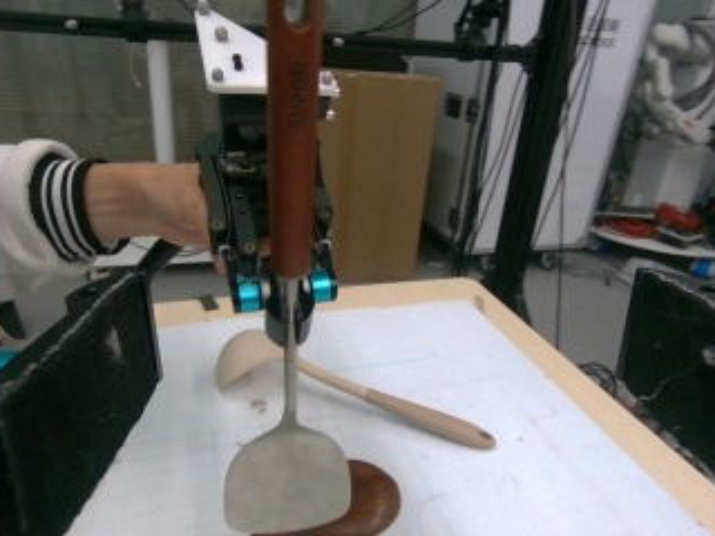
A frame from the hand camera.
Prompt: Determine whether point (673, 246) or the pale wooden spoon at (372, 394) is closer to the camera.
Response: the pale wooden spoon at (372, 394)

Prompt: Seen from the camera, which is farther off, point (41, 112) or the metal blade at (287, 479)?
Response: point (41, 112)

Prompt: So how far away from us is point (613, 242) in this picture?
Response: 267.4cm

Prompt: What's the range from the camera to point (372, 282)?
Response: 217.4cm

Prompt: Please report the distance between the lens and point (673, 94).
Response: 242.8cm

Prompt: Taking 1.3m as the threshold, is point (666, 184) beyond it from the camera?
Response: yes

